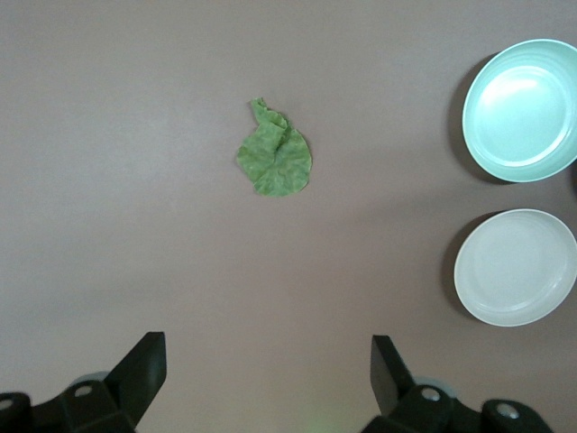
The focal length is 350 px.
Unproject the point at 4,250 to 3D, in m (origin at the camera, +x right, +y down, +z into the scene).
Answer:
(-0.466, 0.049, 0.563)

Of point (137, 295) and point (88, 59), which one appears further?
point (137, 295)

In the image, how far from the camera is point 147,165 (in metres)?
0.537

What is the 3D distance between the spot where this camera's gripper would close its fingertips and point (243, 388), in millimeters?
520

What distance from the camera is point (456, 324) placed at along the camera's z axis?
1.957 ft

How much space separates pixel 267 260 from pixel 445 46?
1.370 feet

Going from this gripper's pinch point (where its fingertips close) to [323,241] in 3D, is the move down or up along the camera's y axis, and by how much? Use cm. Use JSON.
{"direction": "up", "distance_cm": 2.9}

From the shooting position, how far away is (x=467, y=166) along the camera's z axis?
540mm

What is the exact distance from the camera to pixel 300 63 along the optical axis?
0.507 meters

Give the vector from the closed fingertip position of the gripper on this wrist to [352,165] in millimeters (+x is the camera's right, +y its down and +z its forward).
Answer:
(105, -147, 375)

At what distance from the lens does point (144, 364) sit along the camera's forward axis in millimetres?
129

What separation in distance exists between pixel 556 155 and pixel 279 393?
0.596 m

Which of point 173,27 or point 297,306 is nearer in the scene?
point 173,27

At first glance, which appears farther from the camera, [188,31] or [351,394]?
[351,394]

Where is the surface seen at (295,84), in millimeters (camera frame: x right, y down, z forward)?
(6, -200, 513)

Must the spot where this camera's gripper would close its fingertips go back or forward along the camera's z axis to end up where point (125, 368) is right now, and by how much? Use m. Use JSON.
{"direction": "back", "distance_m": 0.046}

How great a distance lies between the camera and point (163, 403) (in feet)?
2.056

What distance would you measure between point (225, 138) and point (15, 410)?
0.469 metres

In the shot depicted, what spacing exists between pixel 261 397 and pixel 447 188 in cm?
48.1

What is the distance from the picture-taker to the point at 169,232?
22.03 inches

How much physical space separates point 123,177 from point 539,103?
64.0 cm

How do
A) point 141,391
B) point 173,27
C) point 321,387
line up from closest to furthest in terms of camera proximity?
point 141,391 → point 173,27 → point 321,387

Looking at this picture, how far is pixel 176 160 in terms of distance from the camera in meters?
0.535

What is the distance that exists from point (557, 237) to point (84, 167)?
750 mm

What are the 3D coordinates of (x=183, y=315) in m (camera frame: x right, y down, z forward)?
(-0.183, 0.161, 0.590)

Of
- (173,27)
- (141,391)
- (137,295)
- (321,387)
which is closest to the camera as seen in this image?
(141,391)

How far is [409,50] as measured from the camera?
504 mm
